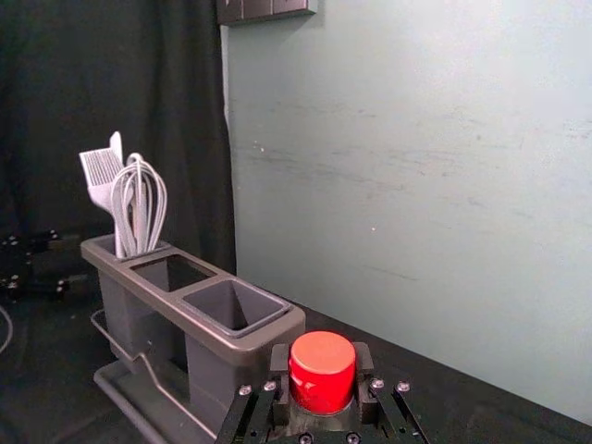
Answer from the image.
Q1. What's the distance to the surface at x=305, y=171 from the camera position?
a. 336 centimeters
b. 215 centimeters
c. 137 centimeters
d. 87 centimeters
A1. d

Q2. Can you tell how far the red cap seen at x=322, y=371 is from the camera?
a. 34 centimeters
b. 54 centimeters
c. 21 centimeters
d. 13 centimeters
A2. d

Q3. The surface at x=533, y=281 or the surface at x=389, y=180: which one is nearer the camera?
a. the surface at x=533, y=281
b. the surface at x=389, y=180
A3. a

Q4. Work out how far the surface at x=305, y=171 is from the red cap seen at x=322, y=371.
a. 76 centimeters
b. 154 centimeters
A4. a

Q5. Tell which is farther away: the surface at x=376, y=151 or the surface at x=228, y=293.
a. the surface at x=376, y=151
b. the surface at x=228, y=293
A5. a

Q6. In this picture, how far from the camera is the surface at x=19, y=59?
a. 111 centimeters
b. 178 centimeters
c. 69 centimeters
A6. c

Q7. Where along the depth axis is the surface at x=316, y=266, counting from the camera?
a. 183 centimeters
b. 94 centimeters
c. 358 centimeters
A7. b

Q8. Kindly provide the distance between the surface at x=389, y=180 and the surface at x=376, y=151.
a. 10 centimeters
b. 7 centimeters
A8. b

